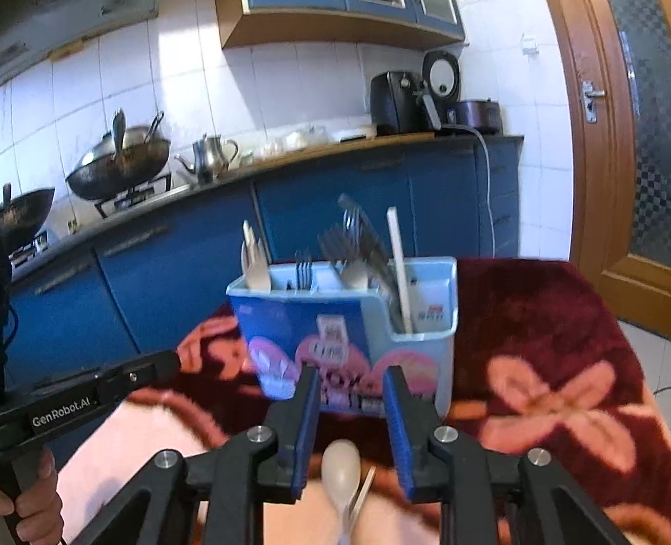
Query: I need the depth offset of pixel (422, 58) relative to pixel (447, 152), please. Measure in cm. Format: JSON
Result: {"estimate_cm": 43.1}
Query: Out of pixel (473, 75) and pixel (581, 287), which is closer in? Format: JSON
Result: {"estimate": "pixel (581, 287)"}
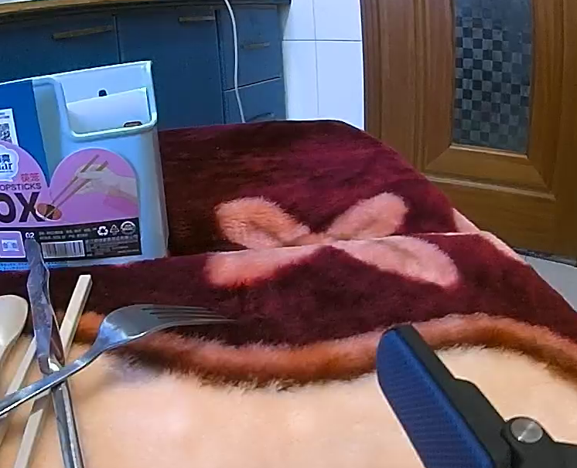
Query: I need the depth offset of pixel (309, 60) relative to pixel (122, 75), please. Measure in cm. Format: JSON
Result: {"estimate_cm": 126.8}
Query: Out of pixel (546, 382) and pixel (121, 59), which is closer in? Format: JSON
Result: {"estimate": "pixel (546, 382)"}
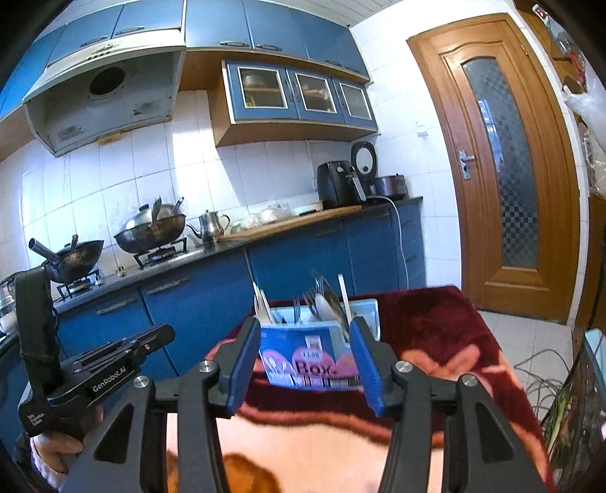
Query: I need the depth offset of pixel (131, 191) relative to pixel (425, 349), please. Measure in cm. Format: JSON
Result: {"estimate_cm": 56.3}
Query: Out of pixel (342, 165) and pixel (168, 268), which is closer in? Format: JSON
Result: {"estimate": "pixel (168, 268)"}
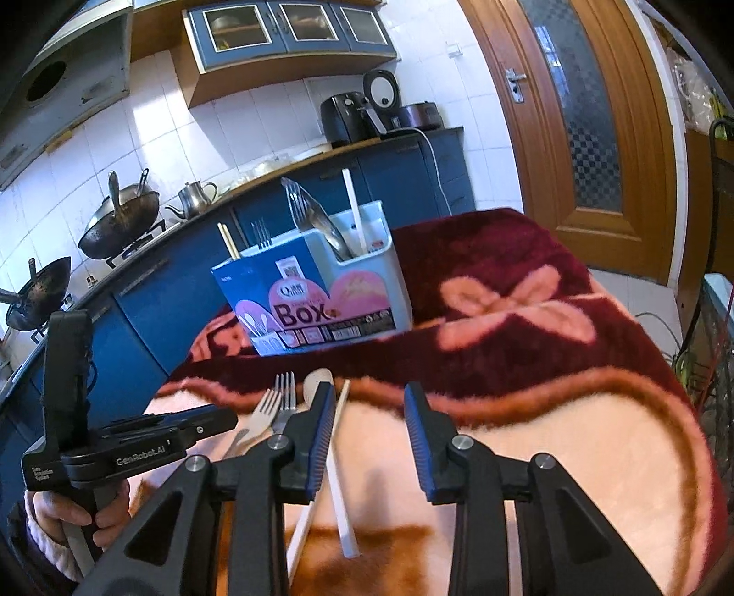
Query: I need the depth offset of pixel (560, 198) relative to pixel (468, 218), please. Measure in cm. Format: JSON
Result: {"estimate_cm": 58.1}
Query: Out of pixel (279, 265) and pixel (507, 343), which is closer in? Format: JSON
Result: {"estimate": "pixel (507, 343)"}
